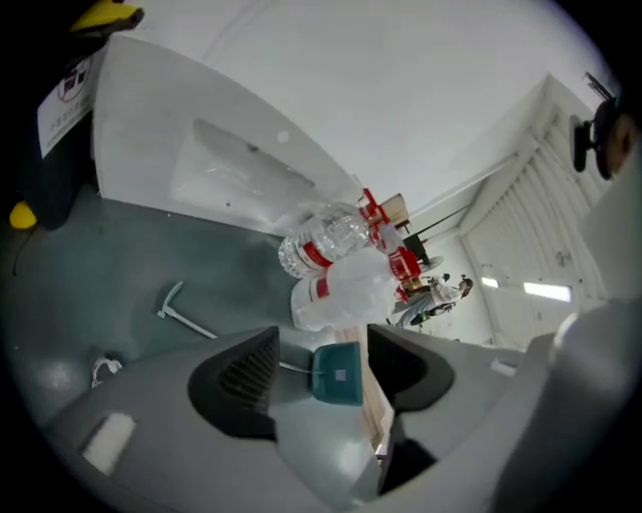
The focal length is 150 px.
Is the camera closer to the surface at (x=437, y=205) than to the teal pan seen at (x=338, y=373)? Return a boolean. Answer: false
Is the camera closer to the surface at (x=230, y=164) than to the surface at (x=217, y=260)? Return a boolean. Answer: true
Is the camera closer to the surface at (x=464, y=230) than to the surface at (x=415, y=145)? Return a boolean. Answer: false
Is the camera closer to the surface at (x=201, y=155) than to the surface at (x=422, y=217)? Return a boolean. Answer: true
